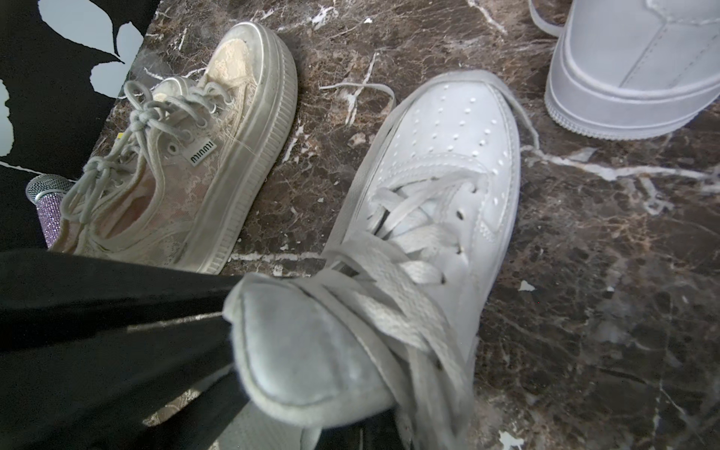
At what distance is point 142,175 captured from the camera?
0.215 meters

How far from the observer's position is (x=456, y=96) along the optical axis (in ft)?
0.435

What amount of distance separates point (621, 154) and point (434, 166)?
0.404 feet

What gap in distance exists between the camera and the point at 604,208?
14.5cm

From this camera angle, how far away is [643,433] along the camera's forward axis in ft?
0.394

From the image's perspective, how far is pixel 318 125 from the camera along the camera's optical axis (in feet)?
0.802

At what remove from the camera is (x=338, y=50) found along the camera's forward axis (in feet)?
0.841

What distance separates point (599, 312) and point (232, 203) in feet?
0.900

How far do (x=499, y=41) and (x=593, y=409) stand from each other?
22.9 centimetres

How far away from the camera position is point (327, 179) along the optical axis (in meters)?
0.225

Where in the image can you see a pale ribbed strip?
(254, 428)

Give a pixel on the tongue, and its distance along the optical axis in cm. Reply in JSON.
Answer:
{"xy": [304, 351], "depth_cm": 6.3}

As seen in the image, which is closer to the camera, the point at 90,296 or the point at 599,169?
the point at 90,296

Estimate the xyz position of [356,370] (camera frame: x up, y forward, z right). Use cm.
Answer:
(-3.2, 6.3, 0.0)

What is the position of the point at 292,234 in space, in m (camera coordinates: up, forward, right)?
(-0.003, 0.227, -0.057)

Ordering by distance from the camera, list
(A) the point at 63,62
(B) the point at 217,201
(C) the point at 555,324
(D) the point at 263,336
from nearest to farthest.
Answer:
(D) the point at 263,336
(C) the point at 555,324
(B) the point at 217,201
(A) the point at 63,62

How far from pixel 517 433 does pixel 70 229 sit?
0.335 m

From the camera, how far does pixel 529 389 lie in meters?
0.140
